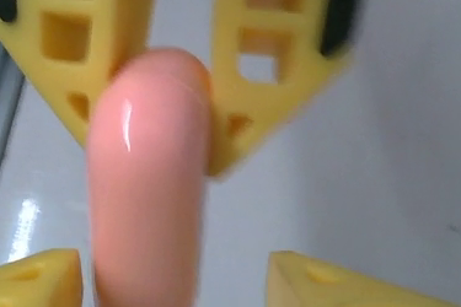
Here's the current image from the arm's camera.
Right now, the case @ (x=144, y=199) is 22mm from the gripper tips.
